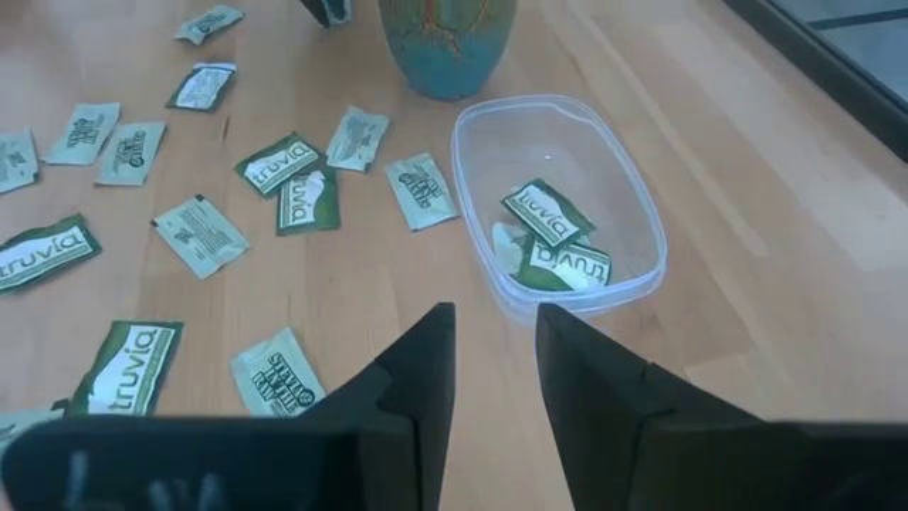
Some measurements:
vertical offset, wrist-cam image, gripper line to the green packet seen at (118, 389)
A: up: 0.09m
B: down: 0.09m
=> B
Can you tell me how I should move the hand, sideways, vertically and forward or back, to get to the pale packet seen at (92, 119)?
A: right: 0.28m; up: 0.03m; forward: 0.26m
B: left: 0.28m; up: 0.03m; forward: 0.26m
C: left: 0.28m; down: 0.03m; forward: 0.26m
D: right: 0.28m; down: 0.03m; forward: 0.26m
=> B
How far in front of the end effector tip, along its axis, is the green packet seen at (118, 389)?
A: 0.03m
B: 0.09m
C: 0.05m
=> B
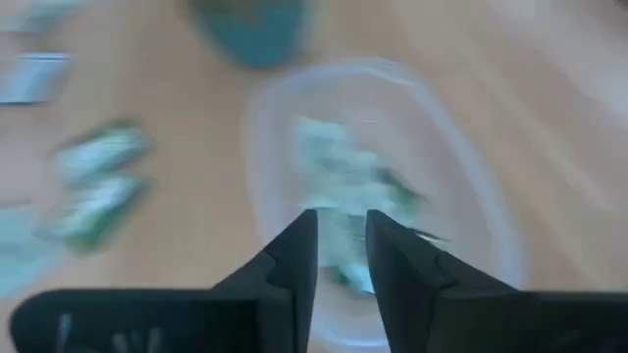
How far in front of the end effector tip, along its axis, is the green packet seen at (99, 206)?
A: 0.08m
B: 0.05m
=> A
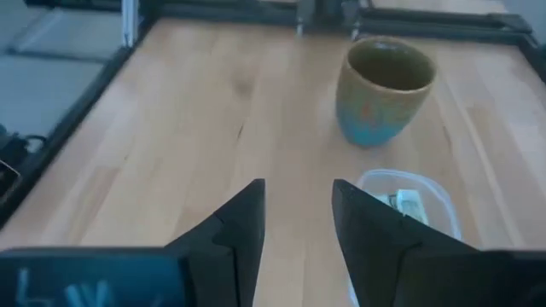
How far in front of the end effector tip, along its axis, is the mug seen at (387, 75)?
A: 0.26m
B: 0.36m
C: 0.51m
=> A
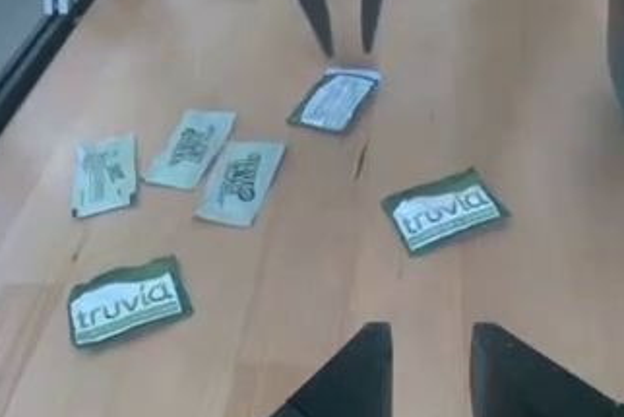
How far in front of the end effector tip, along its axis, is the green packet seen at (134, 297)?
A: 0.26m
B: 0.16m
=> B
